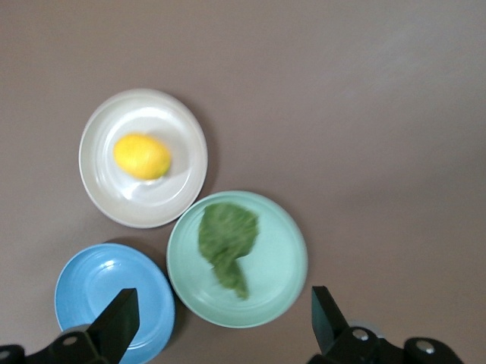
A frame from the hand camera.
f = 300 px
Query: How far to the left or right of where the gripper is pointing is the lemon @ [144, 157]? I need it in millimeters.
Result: left by 119mm
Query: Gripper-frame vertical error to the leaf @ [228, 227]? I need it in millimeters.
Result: down by 33mm
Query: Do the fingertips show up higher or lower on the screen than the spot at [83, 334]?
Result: higher
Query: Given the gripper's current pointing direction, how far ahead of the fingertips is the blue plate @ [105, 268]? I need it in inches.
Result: approx. 11.3in
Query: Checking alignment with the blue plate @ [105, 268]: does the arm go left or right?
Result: left
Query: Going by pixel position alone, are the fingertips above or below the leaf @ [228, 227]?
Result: below
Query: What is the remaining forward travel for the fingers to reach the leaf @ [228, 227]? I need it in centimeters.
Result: approx. 25.1cm
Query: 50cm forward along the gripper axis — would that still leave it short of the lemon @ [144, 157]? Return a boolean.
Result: false
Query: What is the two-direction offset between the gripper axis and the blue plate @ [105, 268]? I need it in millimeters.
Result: left by 206mm and down by 109mm
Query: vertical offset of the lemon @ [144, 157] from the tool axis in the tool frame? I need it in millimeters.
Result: up by 67mm
